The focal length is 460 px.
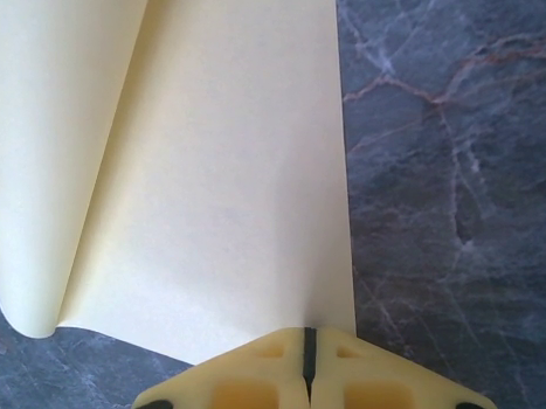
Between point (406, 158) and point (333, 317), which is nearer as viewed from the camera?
point (406, 158)

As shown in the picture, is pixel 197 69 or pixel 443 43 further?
pixel 197 69

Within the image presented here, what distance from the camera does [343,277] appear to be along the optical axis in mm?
85

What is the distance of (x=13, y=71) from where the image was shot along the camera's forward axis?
0.282ft

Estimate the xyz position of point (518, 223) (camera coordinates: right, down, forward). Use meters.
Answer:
(0.036, 0.003, 0.064)

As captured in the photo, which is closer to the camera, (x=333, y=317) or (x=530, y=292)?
(x=530, y=292)

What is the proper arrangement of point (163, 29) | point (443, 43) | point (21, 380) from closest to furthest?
1. point (443, 43)
2. point (163, 29)
3. point (21, 380)

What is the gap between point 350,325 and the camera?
8.8cm

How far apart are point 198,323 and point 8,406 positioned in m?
0.13

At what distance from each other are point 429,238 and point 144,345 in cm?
8.8

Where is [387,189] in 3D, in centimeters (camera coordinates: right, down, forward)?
(1.9, -0.2, 7.3)

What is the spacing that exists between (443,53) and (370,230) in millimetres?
32

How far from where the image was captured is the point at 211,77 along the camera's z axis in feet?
0.27

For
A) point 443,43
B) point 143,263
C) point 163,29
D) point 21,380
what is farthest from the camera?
point 21,380

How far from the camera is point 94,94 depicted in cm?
8.8

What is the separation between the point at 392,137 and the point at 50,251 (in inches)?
3.50

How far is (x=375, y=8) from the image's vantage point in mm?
63

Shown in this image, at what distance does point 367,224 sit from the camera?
77 mm

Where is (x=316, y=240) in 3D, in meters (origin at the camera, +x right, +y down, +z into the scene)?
(0.008, 0.007, 0.084)

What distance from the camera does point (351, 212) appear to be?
0.08 meters

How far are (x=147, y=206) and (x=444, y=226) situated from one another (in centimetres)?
6.4

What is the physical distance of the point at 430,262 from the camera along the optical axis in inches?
2.90

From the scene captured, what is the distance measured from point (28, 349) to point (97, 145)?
105 mm
